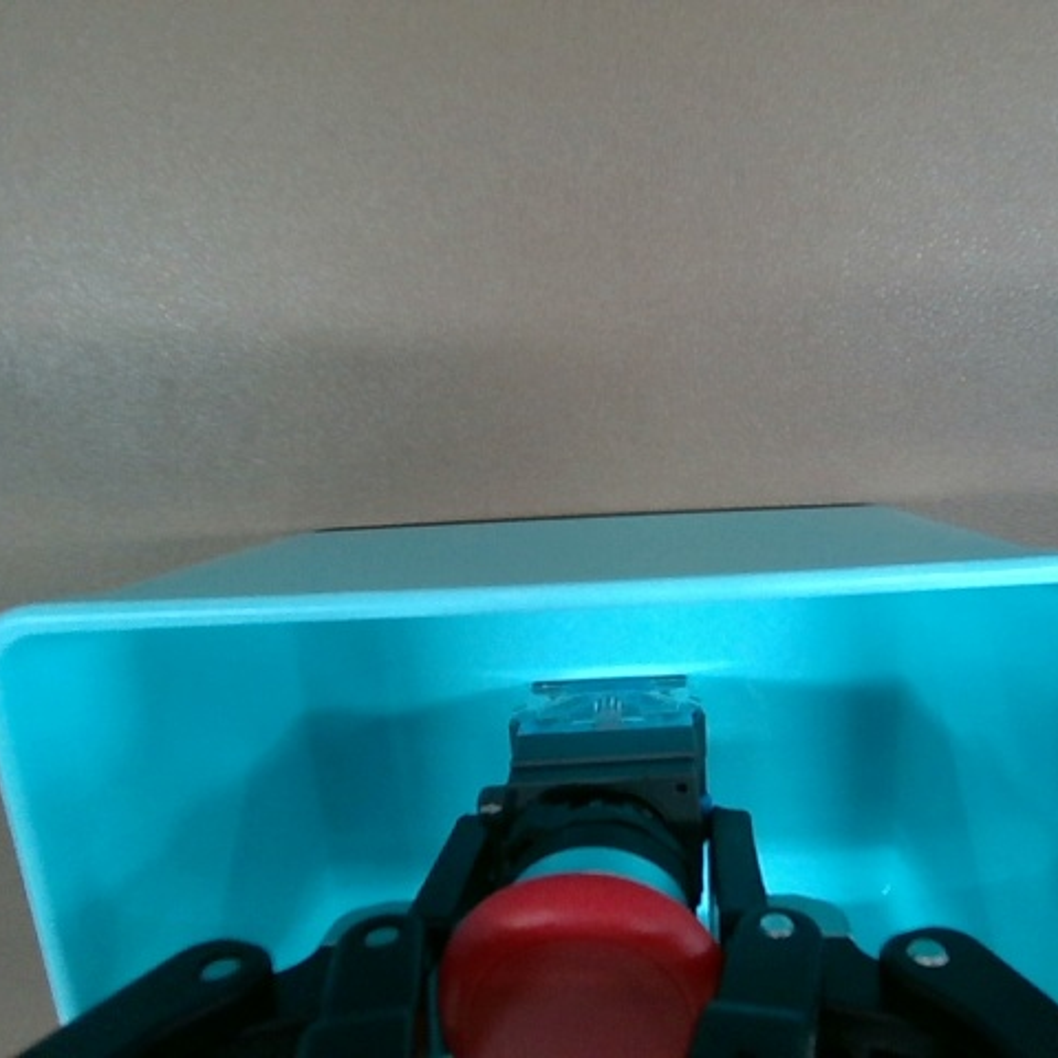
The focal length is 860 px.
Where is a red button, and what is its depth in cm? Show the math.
Location: (580, 970)
Edge pixels: (441, 964), (719, 964)
Apparent size = 719 - 441 = 278 px
True size ~ 3.6 cm
Depth = focal length * true size / apparent size = 860 * 3.6 / 278 = 11.1 cm
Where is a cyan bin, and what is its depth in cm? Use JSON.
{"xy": [565, 596], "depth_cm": 13.0}
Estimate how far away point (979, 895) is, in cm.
16.0
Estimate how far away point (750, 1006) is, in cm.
9.4
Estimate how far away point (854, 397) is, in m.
0.173
